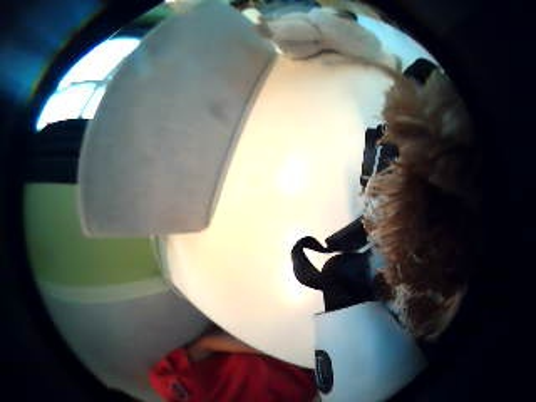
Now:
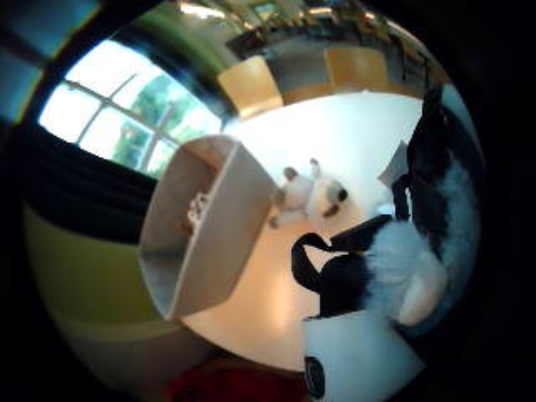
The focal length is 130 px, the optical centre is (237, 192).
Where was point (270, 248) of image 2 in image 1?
[286, 107]
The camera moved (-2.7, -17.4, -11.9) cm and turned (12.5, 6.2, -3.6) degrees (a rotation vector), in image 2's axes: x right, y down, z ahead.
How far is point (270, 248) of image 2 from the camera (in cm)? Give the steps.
In image 1: (286, 107)
Lens distortion: too large to triangulate
Depth ≈ 25.2 cm
